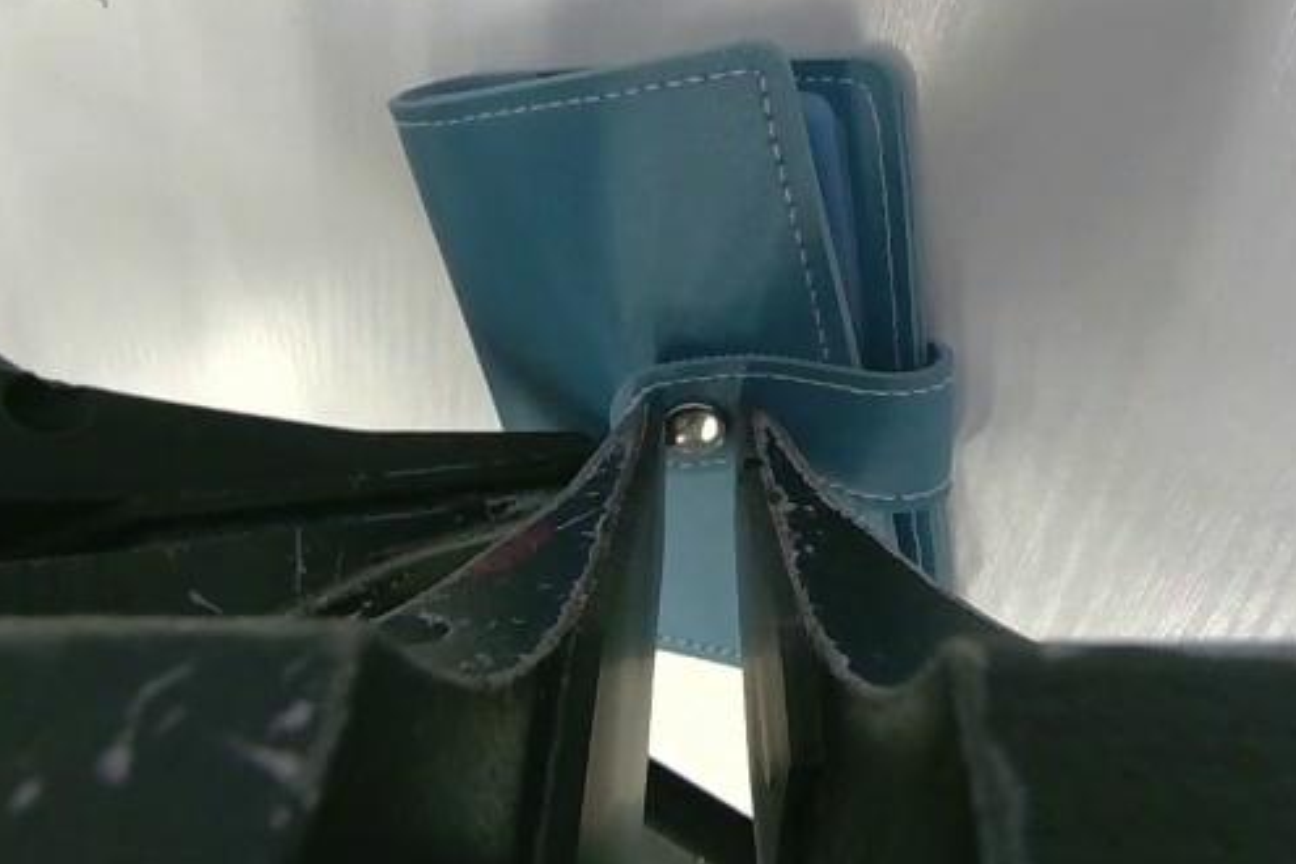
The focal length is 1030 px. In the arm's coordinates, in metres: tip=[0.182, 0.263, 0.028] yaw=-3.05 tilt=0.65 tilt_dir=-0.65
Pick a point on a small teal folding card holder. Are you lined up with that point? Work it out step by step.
Small teal folding card holder: pixel (682, 229)
Spot straight below the gripper: (705, 421)
Error right in the image ~ -0.005 m
Error up in the image ~ 0.028 m
Image right, in the arm's axes = (cos(yaw), sin(yaw)) = (cos(-3.05), sin(-3.05)) = (-0.996, -0.091)
Image up, in the arm's axes = (-sin(yaw), cos(yaw)) = (0.091, -0.996)
Move = error right * image right + error up * image up = -0.005 * (-0.996, -0.091) + 0.028 * (0.091, -0.996) = (0.008, -0.027) m
Target = tip + move = (0.182, 0.263) + (0.008, -0.027) = (0.190, 0.236) m
Length of the move = sqrt(0.008**2 + (-0.027)**2) = 0.028 m
Lined up (within 0.02 m)? 0.028 >= 0.02, so no
